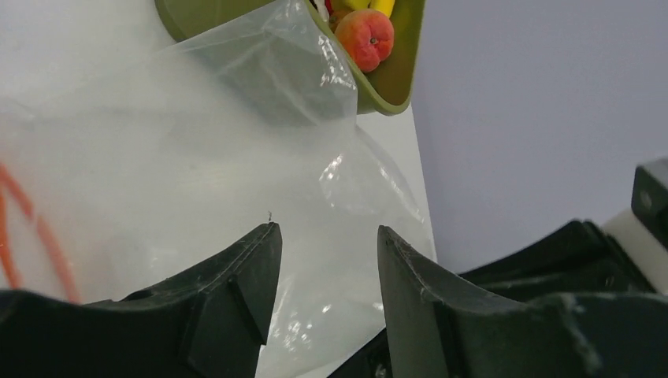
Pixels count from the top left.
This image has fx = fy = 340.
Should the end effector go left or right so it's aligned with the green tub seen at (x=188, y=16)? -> Left, that's it.
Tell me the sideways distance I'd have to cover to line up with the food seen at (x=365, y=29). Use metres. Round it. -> Around 0.03 metres right.
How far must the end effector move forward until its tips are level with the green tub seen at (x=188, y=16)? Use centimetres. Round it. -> Approx. 25 centimetres.
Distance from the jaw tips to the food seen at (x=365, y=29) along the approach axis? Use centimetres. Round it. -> I'd say 34 centimetres.
